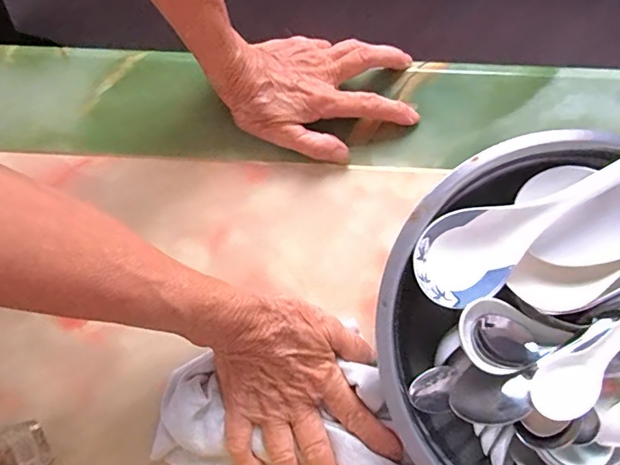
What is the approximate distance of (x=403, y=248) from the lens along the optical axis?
0.994ft

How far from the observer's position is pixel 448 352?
31.4 centimetres

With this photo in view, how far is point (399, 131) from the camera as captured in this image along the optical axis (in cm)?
39.0

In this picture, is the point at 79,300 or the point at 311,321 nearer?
the point at 79,300

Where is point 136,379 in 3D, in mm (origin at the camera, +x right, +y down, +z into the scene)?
(-132, 112, 364)

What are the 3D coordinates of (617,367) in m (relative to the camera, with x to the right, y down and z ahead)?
(0.201, 0.088, 0.302)

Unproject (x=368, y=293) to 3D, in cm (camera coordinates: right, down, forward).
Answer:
(4.5, 4.8, 36.3)

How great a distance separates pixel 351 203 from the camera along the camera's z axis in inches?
14.86

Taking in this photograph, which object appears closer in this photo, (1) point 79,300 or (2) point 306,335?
(1) point 79,300

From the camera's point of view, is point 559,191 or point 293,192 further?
point 293,192

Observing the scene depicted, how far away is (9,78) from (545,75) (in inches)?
17.71

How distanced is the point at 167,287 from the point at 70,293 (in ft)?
0.16

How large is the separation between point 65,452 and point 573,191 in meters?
0.41

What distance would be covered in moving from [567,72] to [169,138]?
1.109 ft

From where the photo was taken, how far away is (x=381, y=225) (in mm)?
373

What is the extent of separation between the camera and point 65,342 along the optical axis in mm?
369

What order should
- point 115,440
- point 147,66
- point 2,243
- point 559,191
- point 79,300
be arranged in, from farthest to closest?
1. point 147,66
2. point 115,440
3. point 559,191
4. point 79,300
5. point 2,243

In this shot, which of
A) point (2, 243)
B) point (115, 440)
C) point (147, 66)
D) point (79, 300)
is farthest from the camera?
point (147, 66)

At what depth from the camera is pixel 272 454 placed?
1.065 ft

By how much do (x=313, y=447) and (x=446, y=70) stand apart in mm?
313

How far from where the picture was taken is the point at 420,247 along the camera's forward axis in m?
0.31

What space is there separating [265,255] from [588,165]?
0.24 metres

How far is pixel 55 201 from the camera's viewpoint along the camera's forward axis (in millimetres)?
251
